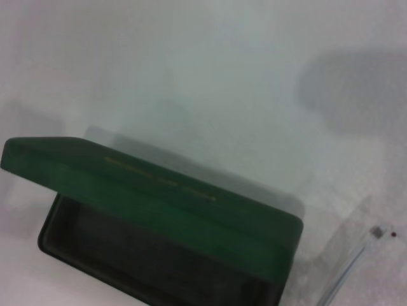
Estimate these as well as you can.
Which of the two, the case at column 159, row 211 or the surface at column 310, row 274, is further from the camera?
surface at column 310, row 274

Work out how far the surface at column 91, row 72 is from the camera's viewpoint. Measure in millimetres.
294

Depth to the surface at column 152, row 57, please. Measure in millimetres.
284

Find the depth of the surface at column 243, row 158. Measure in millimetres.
255

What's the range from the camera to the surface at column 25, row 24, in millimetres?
319

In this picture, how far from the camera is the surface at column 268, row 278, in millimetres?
174

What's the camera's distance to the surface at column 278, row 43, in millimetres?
265

